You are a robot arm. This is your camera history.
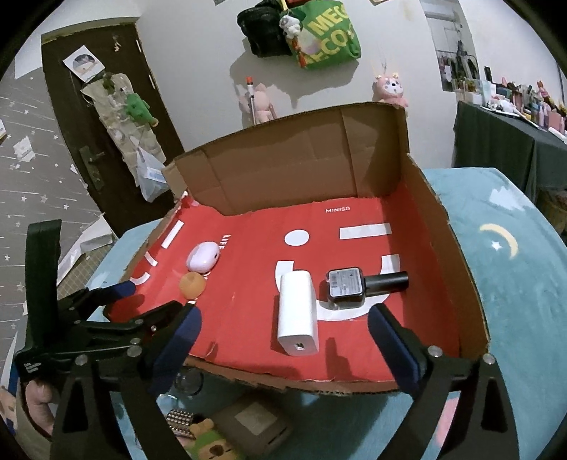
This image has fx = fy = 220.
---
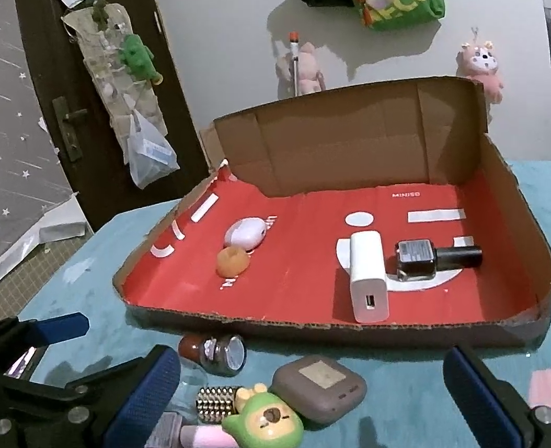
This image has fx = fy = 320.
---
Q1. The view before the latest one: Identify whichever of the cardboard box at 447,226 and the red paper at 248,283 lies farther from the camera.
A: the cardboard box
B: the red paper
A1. B: the red paper

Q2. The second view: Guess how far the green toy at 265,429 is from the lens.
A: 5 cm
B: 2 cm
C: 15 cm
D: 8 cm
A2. C: 15 cm

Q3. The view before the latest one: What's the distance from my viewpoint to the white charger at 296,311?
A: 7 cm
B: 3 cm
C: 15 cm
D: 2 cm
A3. C: 15 cm

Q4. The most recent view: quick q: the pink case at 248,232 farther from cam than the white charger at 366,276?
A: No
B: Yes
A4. B: Yes

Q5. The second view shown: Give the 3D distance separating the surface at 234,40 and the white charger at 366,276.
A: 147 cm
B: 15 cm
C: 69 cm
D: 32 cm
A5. A: 147 cm

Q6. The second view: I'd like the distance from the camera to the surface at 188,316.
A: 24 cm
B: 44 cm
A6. A: 24 cm

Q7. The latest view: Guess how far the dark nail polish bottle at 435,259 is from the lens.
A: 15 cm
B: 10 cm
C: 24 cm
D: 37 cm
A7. C: 24 cm

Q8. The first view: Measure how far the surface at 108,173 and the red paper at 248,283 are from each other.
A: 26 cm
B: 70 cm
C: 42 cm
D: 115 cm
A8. D: 115 cm

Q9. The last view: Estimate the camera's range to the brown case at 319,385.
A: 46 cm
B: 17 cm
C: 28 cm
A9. B: 17 cm

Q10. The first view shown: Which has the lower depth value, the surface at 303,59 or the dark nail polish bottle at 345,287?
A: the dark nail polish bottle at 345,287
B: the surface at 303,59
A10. A: the dark nail polish bottle at 345,287

